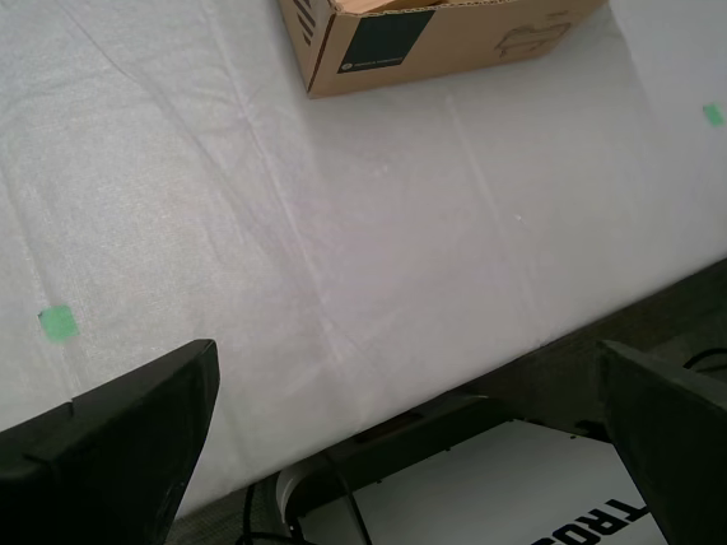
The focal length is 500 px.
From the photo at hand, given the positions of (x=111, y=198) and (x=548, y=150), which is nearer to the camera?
(x=111, y=198)

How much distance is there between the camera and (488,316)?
0.384 metres

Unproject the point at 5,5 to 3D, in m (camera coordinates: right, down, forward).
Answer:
(-0.236, -0.176, 0.326)

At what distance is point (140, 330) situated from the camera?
12.47 inches

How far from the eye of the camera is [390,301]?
0.365 meters

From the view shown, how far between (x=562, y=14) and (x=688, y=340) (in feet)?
4.076

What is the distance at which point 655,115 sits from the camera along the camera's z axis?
46.4cm

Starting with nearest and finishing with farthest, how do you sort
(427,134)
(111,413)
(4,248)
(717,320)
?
(111,413) < (4,248) < (427,134) < (717,320)

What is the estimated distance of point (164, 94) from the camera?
1.131 feet

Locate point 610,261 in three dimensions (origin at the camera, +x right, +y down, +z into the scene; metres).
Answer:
(0.209, -0.009, 0.424)

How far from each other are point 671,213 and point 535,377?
77.2 cm

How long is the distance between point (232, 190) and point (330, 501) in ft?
1.974

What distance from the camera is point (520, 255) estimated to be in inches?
15.78

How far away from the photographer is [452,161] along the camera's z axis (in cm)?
39.8

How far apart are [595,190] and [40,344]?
434mm

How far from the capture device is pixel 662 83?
1.556 feet

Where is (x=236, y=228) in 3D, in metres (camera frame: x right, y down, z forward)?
(-0.088, -0.030, 0.343)

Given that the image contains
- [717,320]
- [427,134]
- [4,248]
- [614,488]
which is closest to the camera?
[4,248]

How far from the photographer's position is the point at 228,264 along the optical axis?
338 millimetres

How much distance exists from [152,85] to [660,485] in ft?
1.198

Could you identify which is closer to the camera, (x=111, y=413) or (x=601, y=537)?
(x=111, y=413)

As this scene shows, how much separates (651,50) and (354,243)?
357 mm

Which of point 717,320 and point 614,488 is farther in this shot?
point 717,320
